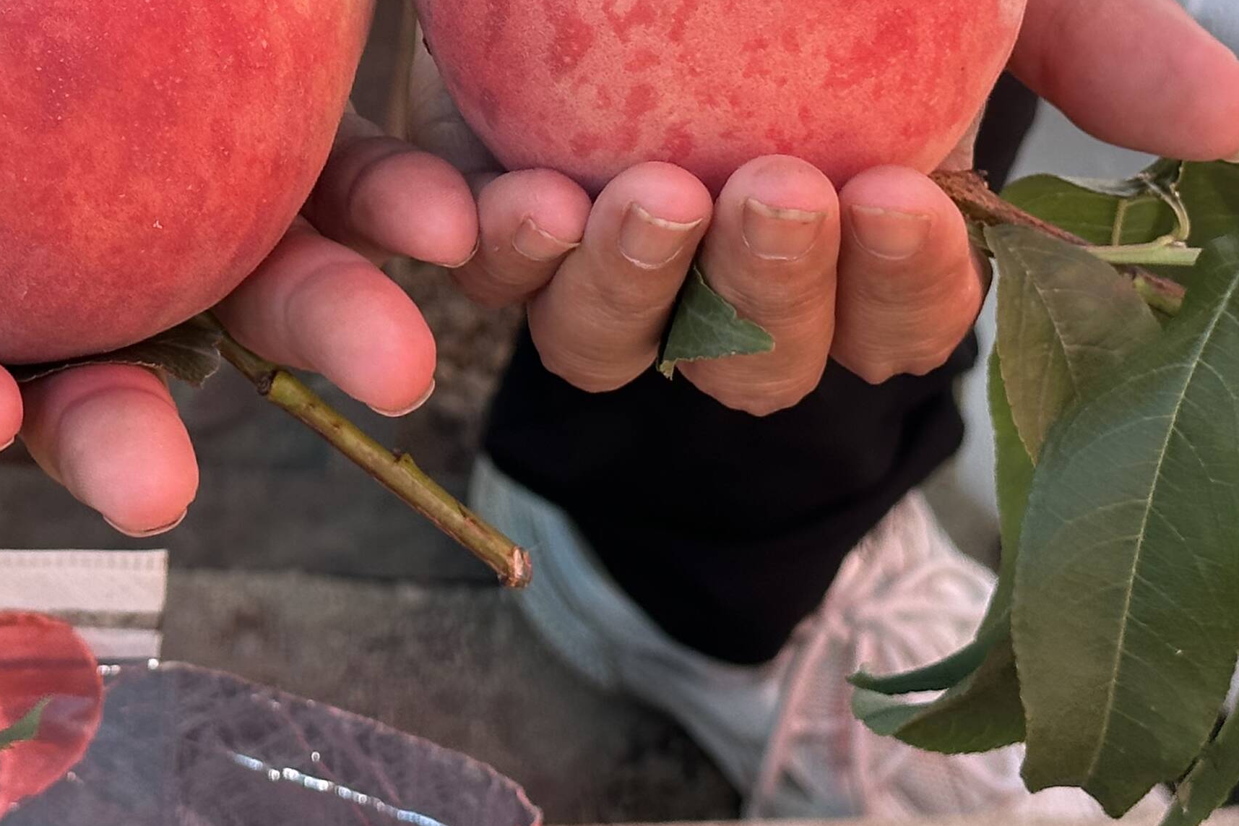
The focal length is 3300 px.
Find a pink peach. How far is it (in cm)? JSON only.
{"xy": [50, 3], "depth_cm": 45.9}
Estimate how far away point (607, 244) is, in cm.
47.5
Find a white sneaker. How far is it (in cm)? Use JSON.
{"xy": [798, 682], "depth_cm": 75.1}
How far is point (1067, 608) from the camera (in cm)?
47.7
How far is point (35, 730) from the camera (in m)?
0.555
